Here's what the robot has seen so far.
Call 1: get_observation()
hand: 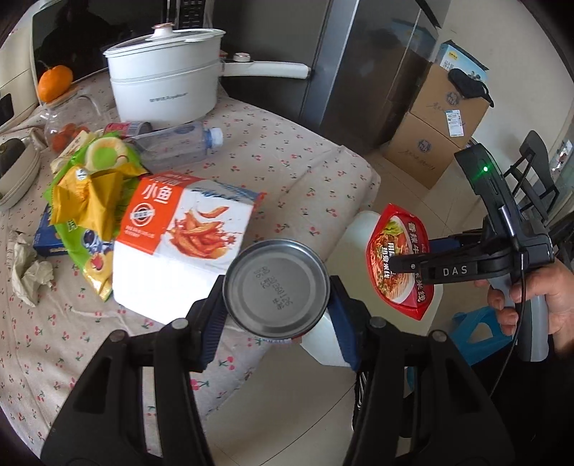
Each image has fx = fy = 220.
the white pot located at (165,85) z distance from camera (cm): 26.3
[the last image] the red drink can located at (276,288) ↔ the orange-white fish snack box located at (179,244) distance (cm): 11.5
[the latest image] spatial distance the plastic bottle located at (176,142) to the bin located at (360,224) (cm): 32.5
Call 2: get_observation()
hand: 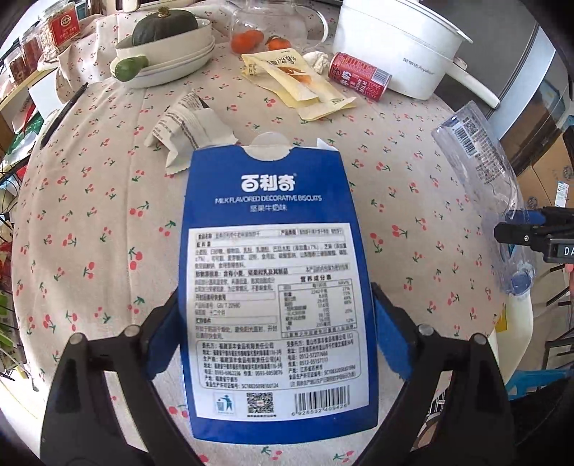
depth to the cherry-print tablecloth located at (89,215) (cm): 13.8
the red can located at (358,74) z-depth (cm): 23.4
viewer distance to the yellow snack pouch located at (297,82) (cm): 22.1
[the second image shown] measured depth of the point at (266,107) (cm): 22.2
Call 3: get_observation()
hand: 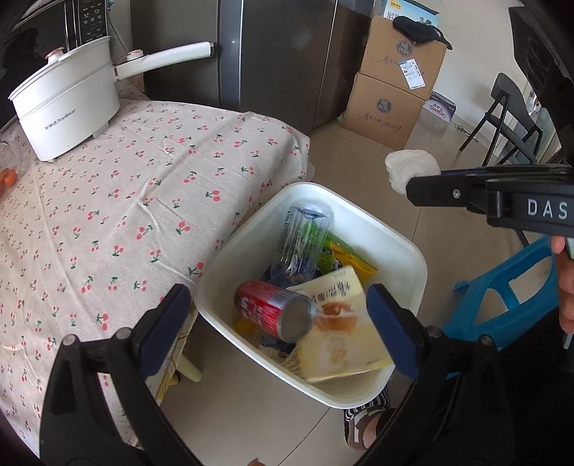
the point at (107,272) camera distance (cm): 14.5
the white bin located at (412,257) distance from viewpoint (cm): 25.0
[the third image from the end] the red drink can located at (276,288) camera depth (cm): 9.9
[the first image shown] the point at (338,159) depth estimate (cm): 36.2
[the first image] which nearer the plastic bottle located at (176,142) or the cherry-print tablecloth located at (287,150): plastic bottle
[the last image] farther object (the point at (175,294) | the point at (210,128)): point at (210,128)
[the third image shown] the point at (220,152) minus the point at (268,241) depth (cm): -5.6
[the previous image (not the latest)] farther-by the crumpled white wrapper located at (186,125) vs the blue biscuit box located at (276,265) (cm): 5.6
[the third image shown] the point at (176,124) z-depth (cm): 28.2
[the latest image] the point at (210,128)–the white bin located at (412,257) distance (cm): 32.6
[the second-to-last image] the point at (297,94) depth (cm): 21.4
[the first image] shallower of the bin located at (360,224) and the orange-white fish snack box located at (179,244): orange-white fish snack box
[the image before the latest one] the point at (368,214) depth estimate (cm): 17.3
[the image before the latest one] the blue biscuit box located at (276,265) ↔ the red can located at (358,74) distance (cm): 28.3
